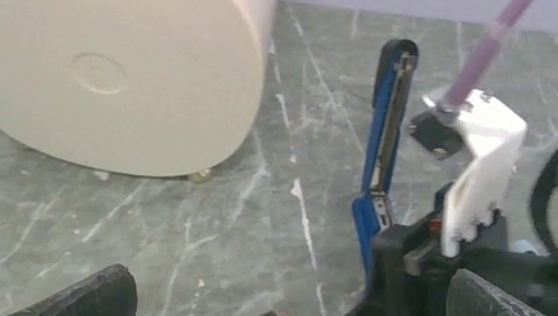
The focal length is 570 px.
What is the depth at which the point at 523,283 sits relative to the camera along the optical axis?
0.241 meters

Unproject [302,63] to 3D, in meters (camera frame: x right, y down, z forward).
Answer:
(0.028, -0.107, 0.666)

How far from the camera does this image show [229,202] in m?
0.525

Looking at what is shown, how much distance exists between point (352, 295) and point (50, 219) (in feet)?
0.863

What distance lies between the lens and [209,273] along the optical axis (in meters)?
0.476

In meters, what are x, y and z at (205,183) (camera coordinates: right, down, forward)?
(-0.067, 0.025, 0.533)

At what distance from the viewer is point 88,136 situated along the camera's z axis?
0.466 meters

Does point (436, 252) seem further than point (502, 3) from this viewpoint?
No

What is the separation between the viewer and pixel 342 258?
512 mm

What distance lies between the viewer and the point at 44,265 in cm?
45.2

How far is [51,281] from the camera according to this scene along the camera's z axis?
44.6cm

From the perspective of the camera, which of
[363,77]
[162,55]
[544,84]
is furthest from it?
[544,84]

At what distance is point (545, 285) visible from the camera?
0.237m

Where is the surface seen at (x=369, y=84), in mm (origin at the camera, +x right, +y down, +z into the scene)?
(106, -84, 668)

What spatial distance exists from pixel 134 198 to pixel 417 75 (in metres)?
0.379

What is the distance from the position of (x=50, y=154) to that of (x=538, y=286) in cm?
40.1

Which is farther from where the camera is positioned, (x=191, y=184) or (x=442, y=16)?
(x=442, y=16)

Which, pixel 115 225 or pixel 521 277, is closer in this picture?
pixel 521 277

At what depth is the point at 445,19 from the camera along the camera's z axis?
787 mm

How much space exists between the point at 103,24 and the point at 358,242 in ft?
0.953

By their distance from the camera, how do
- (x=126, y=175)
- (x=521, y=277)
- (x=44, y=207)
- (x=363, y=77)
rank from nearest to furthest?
(x=521, y=277) < (x=44, y=207) < (x=126, y=175) < (x=363, y=77)

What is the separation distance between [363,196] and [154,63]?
23.8cm

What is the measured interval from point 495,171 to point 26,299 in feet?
1.162
